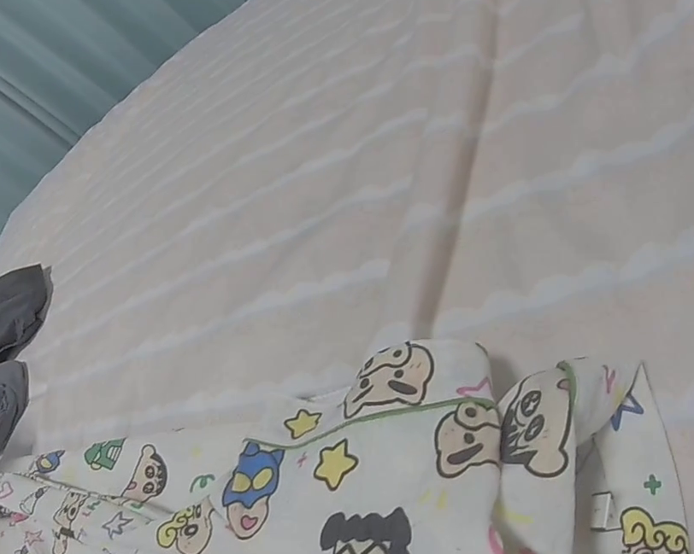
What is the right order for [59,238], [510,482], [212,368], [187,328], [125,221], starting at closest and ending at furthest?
[510,482] → [212,368] → [187,328] → [125,221] → [59,238]

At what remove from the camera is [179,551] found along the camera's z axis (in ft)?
0.711

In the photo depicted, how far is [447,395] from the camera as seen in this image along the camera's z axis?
20.1 centimetres

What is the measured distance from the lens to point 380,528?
6.53 inches

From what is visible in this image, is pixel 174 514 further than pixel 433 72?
No

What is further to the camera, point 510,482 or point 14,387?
point 14,387

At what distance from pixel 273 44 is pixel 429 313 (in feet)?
2.094

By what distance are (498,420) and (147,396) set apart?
0.984 ft

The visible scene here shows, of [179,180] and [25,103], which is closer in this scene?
[179,180]

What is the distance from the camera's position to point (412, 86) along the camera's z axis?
0.437 meters

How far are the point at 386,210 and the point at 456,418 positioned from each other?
19.7cm

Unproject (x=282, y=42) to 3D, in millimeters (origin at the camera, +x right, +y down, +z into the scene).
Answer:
(-80, -387, 732)

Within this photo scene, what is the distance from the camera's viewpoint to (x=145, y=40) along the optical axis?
1393mm

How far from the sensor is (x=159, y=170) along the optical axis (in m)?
0.684

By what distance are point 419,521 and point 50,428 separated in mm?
448

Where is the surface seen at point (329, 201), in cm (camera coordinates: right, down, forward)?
(-1.3, -6.4, 39.9)

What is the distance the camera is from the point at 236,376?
32.3cm

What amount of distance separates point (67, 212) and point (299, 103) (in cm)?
64.0

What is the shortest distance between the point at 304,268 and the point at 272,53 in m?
0.512

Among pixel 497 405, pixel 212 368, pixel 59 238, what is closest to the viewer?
pixel 497 405

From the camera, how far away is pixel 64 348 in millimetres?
503

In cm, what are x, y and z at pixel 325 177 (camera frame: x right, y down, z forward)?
(-1.7, -9.0, 42.3)

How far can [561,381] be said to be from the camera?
7.18 inches
